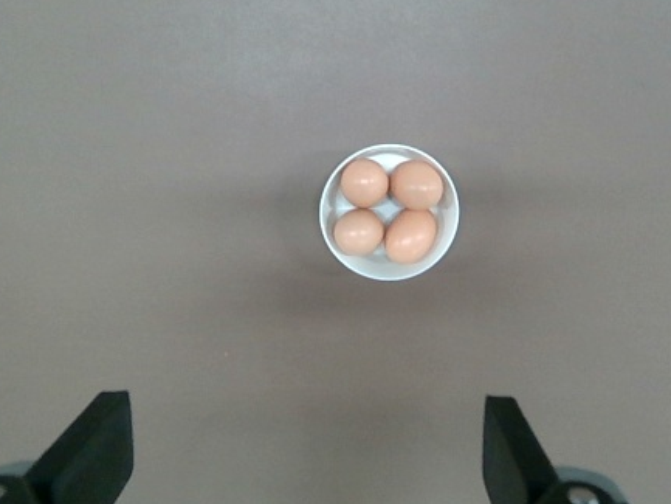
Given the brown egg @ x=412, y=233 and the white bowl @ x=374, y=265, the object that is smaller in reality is the brown egg.
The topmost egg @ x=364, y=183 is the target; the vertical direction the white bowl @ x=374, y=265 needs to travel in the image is up.
